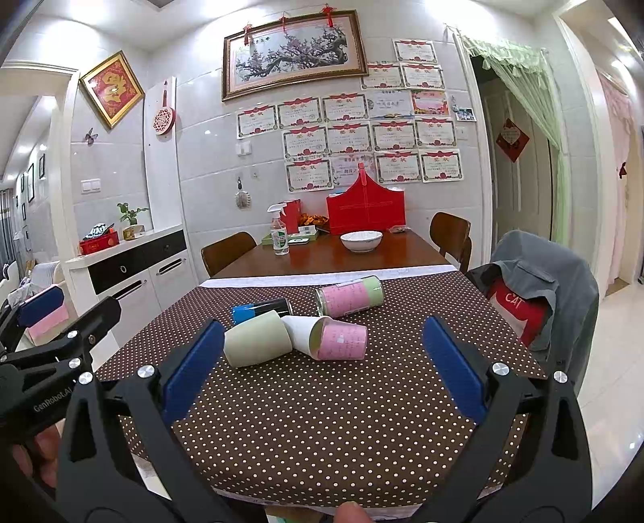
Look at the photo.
Going by depth from the camera, is the red box near (366, 209) the nearer one relative to the white bowl near (361, 240)?
no

i need the depth for the brown polka-dot tablecloth near (323, 422)
No need to be exact.
254 mm

From this vantage point, how far off is the white sideboard near (132, 269)? No need to be exact.
1106 mm

